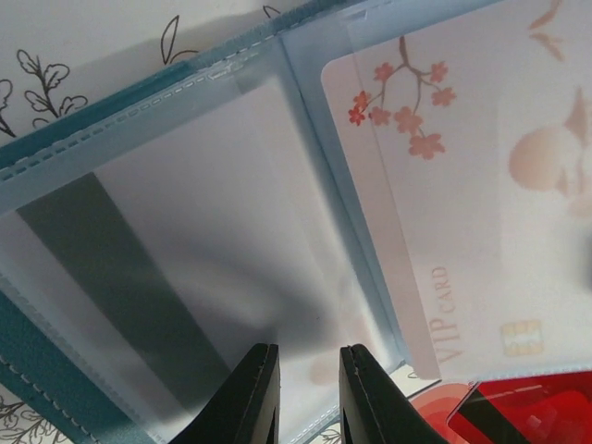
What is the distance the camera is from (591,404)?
0.192 m

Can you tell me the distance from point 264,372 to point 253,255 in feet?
0.082

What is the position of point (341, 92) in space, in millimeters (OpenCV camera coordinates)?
(9, -25, 77)

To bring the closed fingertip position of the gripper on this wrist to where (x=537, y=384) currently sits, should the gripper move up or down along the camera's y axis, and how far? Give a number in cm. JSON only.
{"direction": "down", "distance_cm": 3.3}

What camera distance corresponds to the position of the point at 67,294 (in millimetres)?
77

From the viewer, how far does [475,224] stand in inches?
3.26

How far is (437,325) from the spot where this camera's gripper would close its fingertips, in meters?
0.033

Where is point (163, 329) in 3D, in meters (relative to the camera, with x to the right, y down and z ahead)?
(-0.029, 0.023, 0.087)

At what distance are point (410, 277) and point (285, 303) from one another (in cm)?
3.1

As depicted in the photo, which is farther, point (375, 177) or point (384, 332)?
point (384, 332)

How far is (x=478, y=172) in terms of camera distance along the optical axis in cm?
7.7

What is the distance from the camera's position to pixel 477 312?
9.4 cm

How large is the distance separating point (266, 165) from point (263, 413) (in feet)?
0.163

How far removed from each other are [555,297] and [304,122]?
67 mm

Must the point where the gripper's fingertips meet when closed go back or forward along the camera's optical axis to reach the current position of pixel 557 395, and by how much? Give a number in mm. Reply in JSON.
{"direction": "forward", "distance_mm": 79}

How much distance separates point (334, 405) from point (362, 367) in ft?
0.151

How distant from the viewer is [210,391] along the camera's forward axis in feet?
0.321

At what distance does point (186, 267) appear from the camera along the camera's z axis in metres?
0.085

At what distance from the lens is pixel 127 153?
0.075 metres

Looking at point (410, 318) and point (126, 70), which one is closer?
point (126, 70)

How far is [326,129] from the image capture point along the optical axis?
0.085 m

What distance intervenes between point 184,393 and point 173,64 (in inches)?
2.87

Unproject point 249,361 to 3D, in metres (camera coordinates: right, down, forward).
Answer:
(-0.009, 0.028, 0.081)

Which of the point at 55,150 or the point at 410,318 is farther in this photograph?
the point at 410,318

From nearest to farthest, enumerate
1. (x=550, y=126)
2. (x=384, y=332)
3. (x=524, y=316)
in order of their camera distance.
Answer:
(x=550, y=126)
(x=524, y=316)
(x=384, y=332)

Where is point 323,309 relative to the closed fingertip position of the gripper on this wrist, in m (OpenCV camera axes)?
(0.003, -0.012, 0.008)

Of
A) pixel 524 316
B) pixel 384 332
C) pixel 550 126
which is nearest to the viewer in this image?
pixel 550 126
